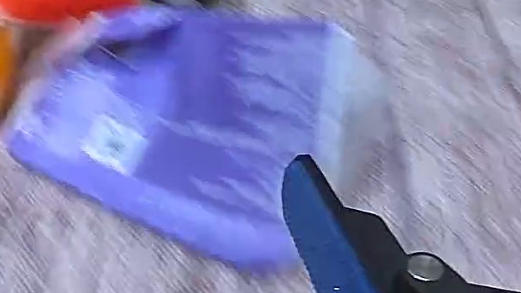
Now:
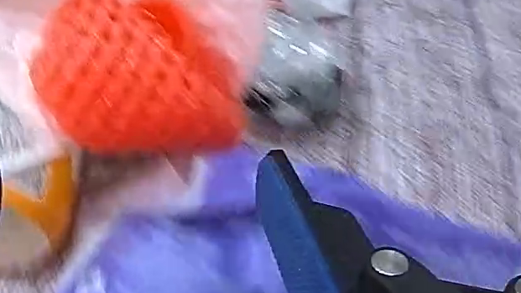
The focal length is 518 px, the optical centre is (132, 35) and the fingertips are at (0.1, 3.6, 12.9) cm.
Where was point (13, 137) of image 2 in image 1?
out of view
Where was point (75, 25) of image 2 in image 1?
out of view
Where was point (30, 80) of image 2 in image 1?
out of view
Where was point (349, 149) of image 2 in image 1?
[227, 15]
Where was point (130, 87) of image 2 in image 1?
out of view
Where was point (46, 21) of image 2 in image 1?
out of view
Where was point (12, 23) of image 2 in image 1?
out of view
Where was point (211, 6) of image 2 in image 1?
out of view
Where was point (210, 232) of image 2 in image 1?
[113, 69]
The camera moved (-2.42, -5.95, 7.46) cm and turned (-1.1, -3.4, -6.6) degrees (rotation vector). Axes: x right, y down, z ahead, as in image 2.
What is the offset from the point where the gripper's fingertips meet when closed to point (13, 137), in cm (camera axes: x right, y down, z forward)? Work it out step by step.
Same point in image 1: out of view, so can't triangulate
Depth: about 17.5 cm
Right of the camera: about -4.2 cm
Down from the camera: about 3.5 cm
Offset = (right, down, depth) - fingertips = (-4.2, 3.5, 17.5) - (0.1, 3.6, 12.9) = (-4.3, -0.1, 4.6) cm
Between the fingers? no
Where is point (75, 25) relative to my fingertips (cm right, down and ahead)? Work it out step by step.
Same point in image 1: out of view, so can't triangulate
Depth: about 18.5 cm
Right of the camera = (x - centre x) * depth / focal length = (75 - 132) * 18.5 / 518 = -2.0 cm
Down from the camera = (y - centre y) * depth / focal length = (25 - 35) * 18.5 / 518 = -0.4 cm
Offset = (right, down, depth) - fingertips = (-2.0, -0.4, 18.5) - (0.1, 3.6, 12.9) = (-2.1, -4.0, 5.6) cm
Between the fingers? no
